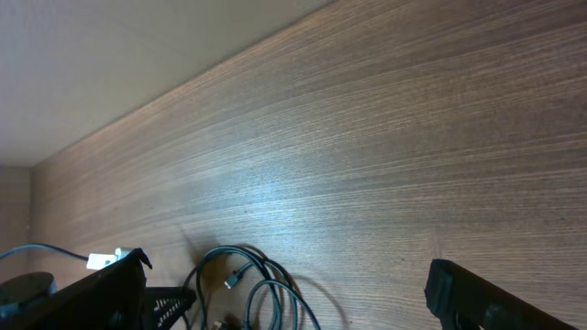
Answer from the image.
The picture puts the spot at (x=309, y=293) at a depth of fourteen inches.
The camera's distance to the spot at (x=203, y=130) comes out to nineteen inches.
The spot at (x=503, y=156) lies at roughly ten inches from the camera.
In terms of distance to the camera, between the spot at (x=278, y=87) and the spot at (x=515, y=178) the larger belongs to the spot at (x=278, y=87).
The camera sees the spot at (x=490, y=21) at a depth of eleven inches.
